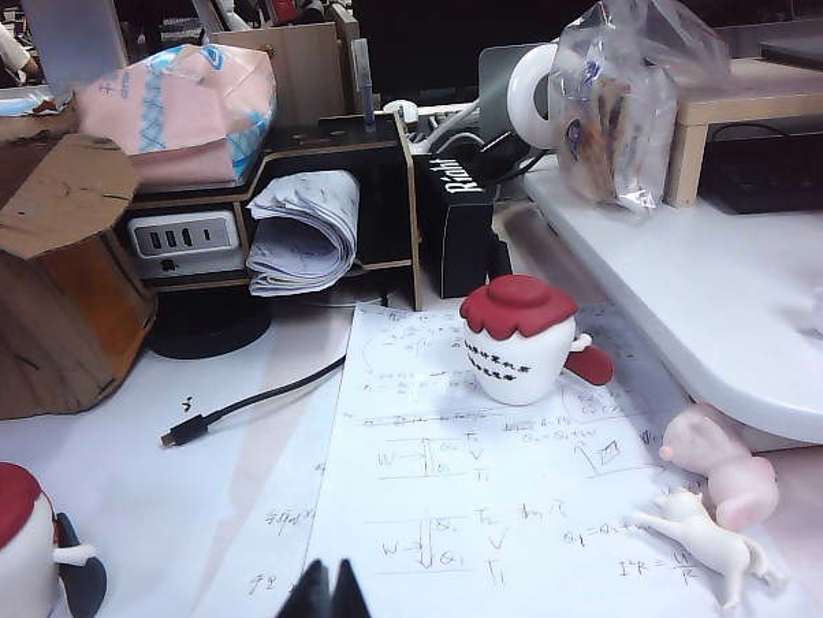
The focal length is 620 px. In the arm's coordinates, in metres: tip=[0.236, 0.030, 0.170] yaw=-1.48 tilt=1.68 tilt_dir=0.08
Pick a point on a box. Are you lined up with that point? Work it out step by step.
Box: at (30, 302)
Going straight down, the gripper lands: below the picture
Offset right in the picture ~ -0.204 m
Offset up in the picture ~ 0.245 m
Picture right, in the arm's axes = (cos(yaw), sin(yaw)) = (cos(-1.48), sin(-1.48)) = (0.091, -0.996)
Picture up, in the arm's axes = (-sin(yaw), cos(yaw)) = (0.996, 0.091)
Move = offset right * picture right + offset up * picture up = -0.204 * (0.091, -0.996) + 0.245 * (0.996, 0.091) = (0.225, 0.225) m
New position = tip + move = (0.236, 0.030) + (0.225, 0.225) = (0.461, 0.255) m
Distance to move = sqrt(0.225**2 + 0.225**2) = 0.318 m
Lined up (within 0.02 m)? 0.318 >= 0.02, so no
